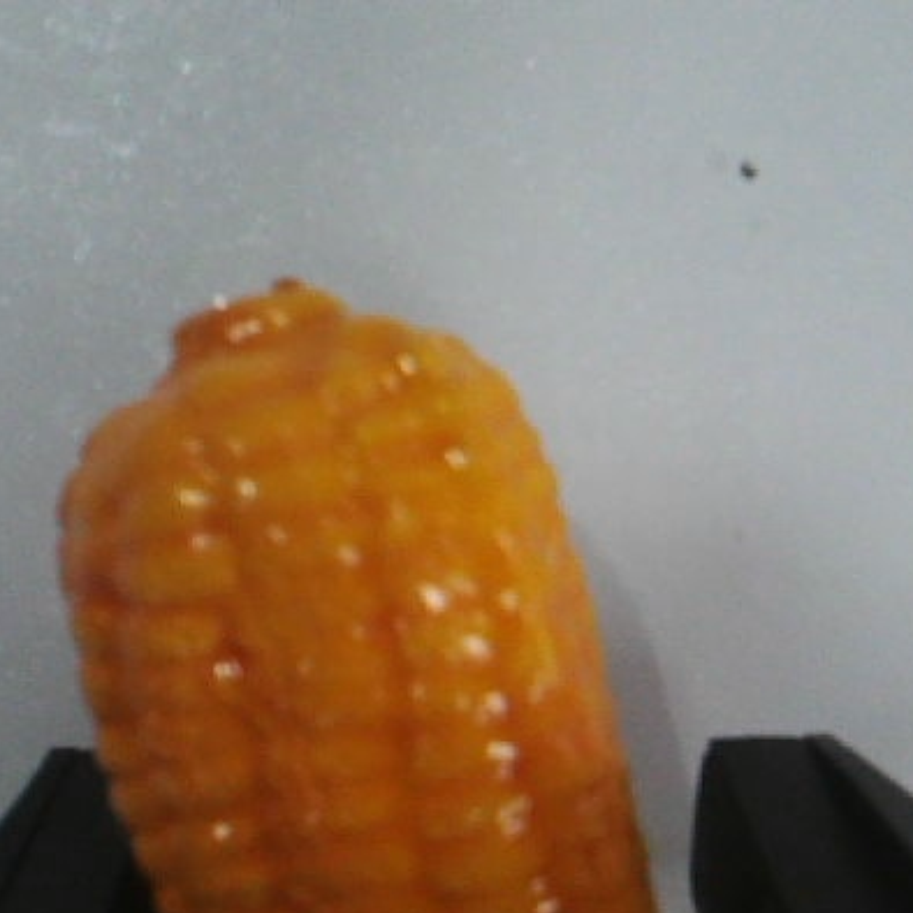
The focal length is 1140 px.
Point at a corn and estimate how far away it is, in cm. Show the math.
Location: (337, 624)
Endpoints: (112, 778), (603, 670)
Span in the image = √((603 − 112)² + (778 − 670)²) = 503 px
Physical span ≈ 3.8 cm
Depth = focal length × physical span ÷ span in the image = 1140 × 3.8 ÷ 503 = 8.6 cm
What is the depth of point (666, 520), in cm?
12.1
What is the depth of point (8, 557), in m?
0.123
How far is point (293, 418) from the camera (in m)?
0.081
